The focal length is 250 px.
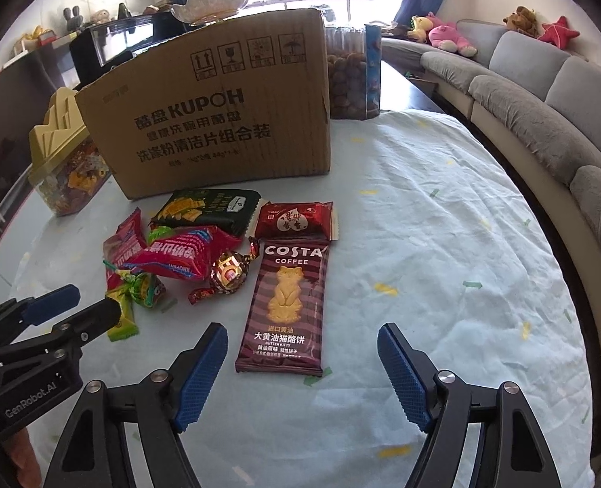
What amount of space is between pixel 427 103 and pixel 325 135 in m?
0.329

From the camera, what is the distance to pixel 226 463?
0.086 m

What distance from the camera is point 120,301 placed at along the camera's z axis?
5.51 inches

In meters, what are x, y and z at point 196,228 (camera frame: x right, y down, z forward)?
(-0.070, -0.011, 0.158)

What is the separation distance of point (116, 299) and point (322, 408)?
0.155 m

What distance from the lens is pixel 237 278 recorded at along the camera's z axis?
0.145 m

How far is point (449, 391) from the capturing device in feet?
0.192

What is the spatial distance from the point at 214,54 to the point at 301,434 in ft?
0.775

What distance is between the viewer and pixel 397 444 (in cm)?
8.6

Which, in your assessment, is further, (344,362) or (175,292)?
(175,292)

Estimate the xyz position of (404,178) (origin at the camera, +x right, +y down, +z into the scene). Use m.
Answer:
(0.095, -0.062, 0.211)

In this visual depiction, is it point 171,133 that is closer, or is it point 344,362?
point 344,362

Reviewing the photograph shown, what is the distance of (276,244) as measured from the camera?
6.56 inches

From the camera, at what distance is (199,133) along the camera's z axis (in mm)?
182

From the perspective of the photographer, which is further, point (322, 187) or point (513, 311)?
point (322, 187)

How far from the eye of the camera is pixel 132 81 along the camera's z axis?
5.21 inches

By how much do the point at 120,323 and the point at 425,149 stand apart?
332 mm

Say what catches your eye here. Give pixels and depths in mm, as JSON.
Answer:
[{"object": "pale tablecloth", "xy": [440, 242], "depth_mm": 162}, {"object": "brown biscuit packet", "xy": [287, 306], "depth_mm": 135}]
